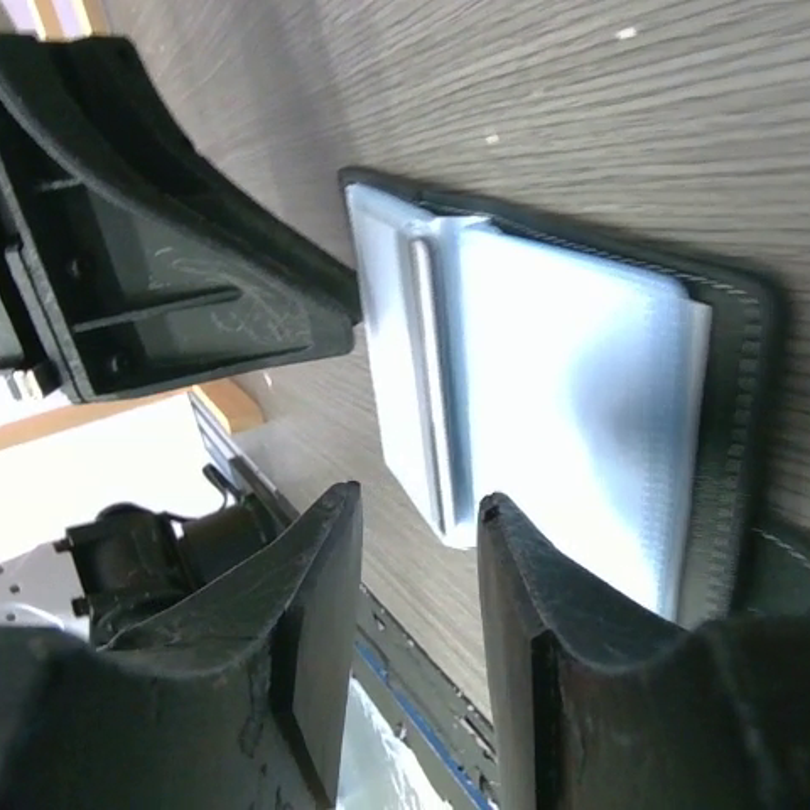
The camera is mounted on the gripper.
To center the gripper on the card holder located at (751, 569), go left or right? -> right
